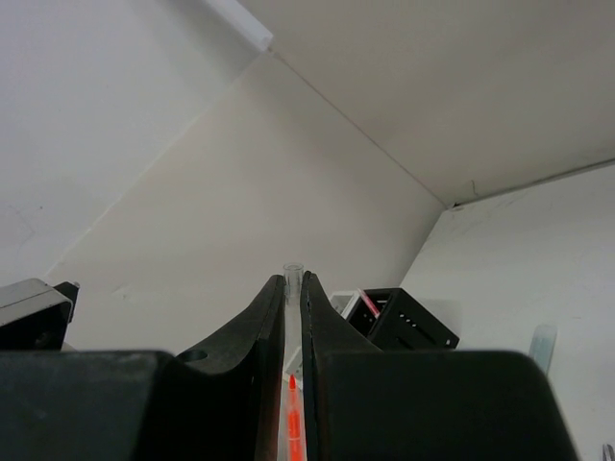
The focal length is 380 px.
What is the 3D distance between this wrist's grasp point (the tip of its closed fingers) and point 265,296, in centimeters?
3.4

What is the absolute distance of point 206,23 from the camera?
81.0cm

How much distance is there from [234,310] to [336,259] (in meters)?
0.240

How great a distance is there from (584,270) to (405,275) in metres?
0.416

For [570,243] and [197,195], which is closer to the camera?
[570,243]

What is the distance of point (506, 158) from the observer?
71.2 centimetres

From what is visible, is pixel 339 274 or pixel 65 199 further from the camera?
pixel 339 274

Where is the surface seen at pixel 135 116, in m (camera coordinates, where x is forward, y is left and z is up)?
(0.730, 0.338, 0.226)

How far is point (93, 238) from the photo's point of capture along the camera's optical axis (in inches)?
26.36

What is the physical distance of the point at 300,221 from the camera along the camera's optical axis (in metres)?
0.806

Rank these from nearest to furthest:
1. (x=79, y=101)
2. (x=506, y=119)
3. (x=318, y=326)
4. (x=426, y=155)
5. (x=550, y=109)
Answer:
1. (x=318, y=326)
2. (x=550, y=109)
3. (x=506, y=119)
4. (x=79, y=101)
5. (x=426, y=155)

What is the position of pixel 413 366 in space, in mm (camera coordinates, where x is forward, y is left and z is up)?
(32, -9, -11)

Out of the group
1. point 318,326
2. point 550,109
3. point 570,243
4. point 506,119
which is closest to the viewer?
point 318,326

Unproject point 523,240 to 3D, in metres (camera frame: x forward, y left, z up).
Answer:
(0.606, -0.344, -0.012)

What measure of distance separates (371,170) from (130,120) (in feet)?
1.710

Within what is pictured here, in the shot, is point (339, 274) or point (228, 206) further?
point (339, 274)

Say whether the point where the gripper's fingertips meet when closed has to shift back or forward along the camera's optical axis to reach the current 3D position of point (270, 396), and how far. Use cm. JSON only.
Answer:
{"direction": "back", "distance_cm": 7.6}

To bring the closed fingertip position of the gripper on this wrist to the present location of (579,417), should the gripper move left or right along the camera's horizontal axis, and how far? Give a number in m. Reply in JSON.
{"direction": "right", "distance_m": 0.271}

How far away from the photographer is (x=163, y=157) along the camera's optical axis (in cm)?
73.5

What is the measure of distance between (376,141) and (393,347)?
53.3cm

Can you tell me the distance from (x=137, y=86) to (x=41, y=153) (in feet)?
0.702

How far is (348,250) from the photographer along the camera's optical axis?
83.3cm

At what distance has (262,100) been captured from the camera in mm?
825

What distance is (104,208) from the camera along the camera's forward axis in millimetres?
685

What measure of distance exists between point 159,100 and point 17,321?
2.253 feet

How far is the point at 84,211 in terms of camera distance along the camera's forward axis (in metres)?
0.673

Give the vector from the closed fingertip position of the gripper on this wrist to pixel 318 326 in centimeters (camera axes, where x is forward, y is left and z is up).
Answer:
(-5.8, -0.7, -0.3)
